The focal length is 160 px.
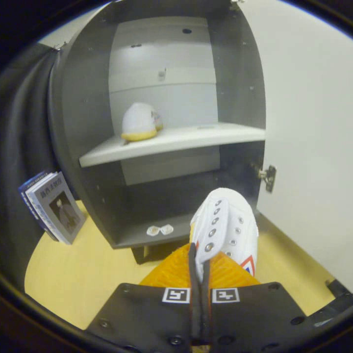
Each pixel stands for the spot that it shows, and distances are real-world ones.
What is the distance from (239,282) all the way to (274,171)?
0.259 metres

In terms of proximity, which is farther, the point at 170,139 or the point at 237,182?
the point at 237,182

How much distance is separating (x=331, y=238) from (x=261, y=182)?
0.208m

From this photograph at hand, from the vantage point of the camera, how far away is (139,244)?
11.31 inches

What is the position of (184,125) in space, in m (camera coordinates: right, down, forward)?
(0.023, -0.189, 0.492)

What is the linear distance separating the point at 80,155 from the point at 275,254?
0.503 metres

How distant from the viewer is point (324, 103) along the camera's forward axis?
120mm

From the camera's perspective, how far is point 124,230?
324 mm

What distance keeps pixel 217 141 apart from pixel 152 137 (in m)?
0.111

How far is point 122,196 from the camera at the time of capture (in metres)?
0.430

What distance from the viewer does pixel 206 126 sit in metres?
0.370

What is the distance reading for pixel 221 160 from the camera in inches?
21.81

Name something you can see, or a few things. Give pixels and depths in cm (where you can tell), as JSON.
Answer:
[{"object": "light wooden floor", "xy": [79, 274]}, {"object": "bottom board", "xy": [138, 238], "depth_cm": 30.0}, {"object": "yellow sole", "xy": [140, 136], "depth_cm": 25.5}, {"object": "door hinge", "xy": [267, 176], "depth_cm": 28.8}, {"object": "grey shoe cabinet", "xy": [88, 118], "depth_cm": 26.5}]

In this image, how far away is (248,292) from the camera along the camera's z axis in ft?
0.174

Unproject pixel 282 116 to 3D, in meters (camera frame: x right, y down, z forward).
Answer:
(0.174, -0.122, 0.212)

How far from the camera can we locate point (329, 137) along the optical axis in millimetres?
130

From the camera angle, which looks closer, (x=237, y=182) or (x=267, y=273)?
(x=267, y=273)

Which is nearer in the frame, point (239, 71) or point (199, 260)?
point (199, 260)
